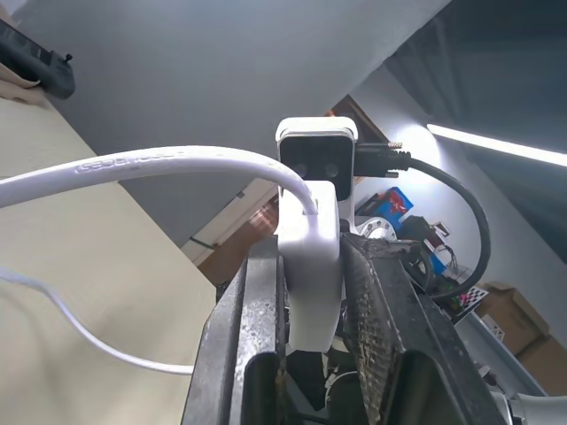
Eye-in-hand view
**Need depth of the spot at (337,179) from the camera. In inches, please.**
7.5 in from the camera.

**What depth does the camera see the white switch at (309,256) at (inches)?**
Its depth is about 3.5 in.

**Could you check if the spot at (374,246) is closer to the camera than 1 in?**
No.

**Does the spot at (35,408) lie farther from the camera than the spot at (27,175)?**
Yes.

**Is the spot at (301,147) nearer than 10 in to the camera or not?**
Yes.

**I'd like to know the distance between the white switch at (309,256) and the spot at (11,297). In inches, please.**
They're about 11.3 in apart.

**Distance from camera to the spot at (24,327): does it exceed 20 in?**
No.

